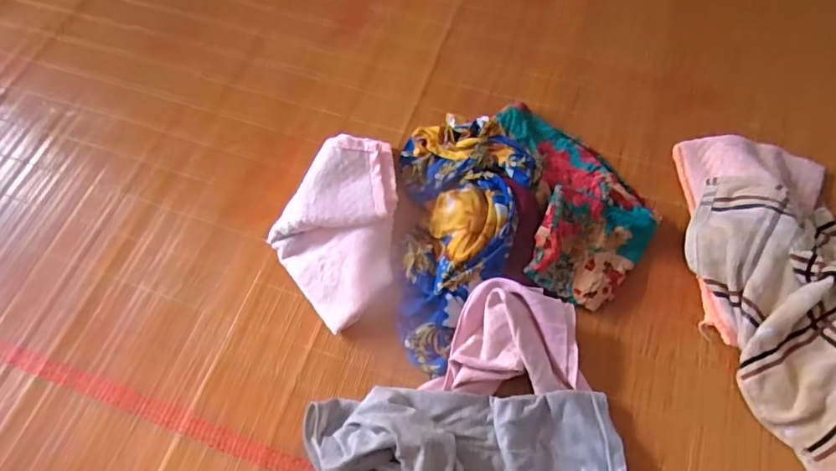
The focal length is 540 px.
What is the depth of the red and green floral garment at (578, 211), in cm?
77.2
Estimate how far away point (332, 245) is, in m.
0.732
